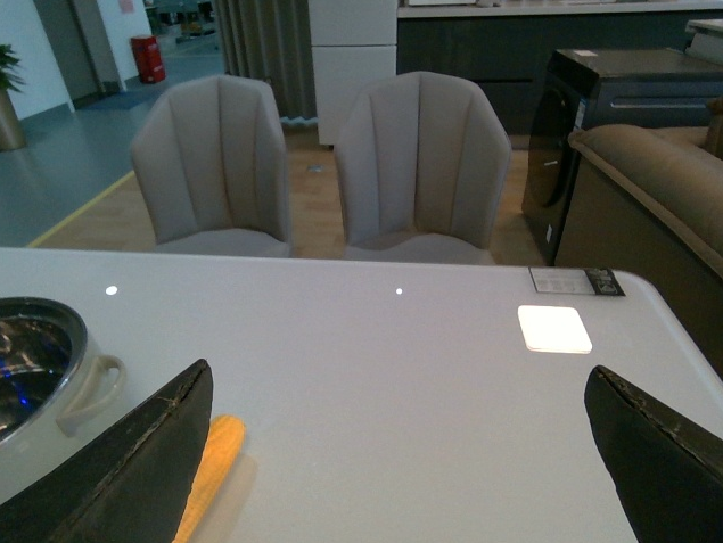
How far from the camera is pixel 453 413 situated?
0.528 meters

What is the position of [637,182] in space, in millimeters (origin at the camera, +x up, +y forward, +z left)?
(254, 1290, -788)

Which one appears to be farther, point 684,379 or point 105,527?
point 684,379

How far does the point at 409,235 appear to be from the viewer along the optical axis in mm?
1404

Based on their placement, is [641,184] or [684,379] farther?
[641,184]

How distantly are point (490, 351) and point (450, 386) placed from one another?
9.2 cm

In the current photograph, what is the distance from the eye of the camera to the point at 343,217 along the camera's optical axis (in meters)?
1.308

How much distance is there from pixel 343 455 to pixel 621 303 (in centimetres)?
50.6

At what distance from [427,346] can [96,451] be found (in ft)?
1.898

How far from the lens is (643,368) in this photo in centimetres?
59.1

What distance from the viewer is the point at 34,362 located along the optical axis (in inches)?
18.65

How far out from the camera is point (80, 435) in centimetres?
37.8

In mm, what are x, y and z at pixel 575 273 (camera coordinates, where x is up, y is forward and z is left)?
(-4, 769, -364)

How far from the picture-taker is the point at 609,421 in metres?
0.091

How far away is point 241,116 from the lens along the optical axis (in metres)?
1.257

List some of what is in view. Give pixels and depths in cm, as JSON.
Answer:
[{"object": "corn", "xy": [211, 459], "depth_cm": 42.1}, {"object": "pot", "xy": [41, 375], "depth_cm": 47.6}]

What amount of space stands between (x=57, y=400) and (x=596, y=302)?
710 mm

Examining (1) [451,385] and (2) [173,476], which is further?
(1) [451,385]
